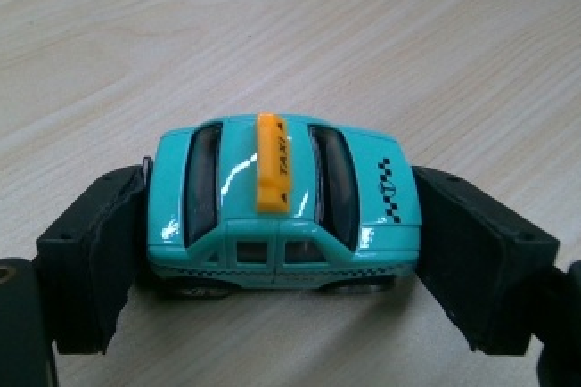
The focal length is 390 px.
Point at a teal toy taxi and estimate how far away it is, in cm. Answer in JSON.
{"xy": [280, 204], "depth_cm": 6.9}
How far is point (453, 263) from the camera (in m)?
0.07
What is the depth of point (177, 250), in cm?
7.3
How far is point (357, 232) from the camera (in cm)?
7.4
